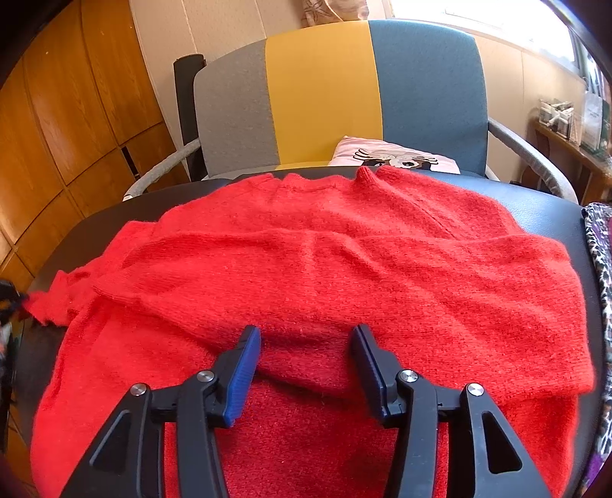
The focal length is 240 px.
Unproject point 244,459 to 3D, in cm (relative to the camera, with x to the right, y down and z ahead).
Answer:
(-3.2, 10.0, 8.8)

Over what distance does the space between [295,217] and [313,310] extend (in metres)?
0.087

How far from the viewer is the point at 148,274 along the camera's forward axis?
17.9 cm

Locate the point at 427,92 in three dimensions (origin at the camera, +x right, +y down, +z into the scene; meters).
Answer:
(0.384, -0.550, 0.508)

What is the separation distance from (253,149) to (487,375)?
3.152 feet

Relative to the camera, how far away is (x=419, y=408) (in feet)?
0.187

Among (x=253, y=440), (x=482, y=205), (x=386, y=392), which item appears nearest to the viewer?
(x=386, y=392)

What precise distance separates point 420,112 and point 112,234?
89.0 cm

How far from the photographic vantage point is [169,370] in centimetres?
12.5

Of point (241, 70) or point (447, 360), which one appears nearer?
point (447, 360)

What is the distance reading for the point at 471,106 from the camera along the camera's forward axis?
0.472 m

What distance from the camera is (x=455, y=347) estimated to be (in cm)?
10.6

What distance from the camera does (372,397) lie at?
3.04 inches

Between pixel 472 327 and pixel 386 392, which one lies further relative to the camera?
pixel 472 327

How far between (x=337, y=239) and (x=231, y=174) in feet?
2.931

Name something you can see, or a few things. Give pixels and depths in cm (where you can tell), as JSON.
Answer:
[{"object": "black table", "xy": [551, 215]}, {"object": "pink cushion", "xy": [394, 157], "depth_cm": 57.0}, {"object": "red sweater", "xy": [329, 268], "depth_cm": 14.9}]

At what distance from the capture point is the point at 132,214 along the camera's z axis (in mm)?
381

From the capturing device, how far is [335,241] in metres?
0.159
